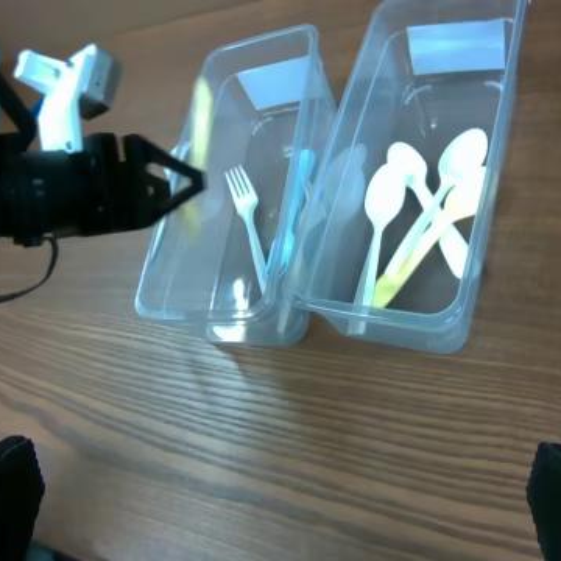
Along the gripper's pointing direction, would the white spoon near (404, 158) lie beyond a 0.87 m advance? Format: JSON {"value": false}
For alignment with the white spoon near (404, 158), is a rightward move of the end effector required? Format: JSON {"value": true}
